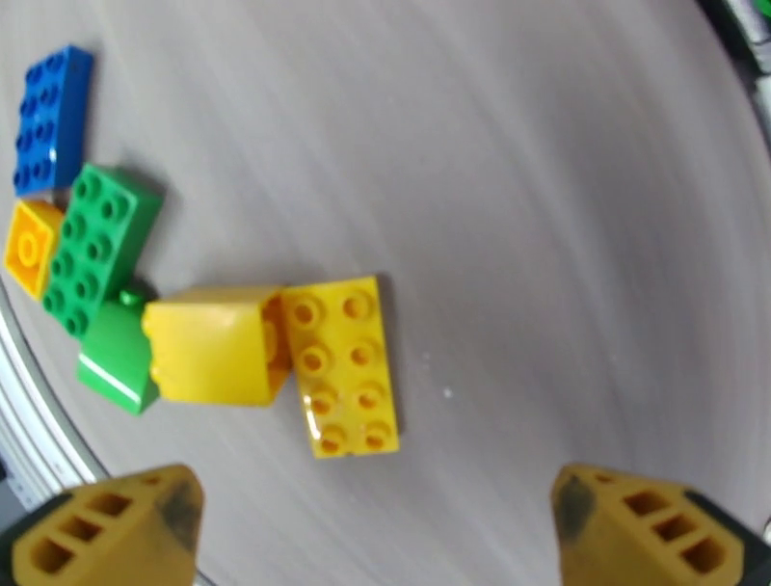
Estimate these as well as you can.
Is it true that the sloped yellow brick at [213, 341] is anywhere but the right half of the image? Answer: Yes
If the photo were flipped horizontally, which side would the sloped yellow brick at [213, 341] be on, left or right? Answer: Right
Would a leftward sideways sweep of the gripper, in the camera's view, be the direction that could clip the green brick at [116, 362]? Answer: Yes
If some code reports x(the green brick at [116, 362]) < x(the flat yellow brick at [342, 365]) for this photo, which way across the image, left or right, does its x-axis run? Answer: Right
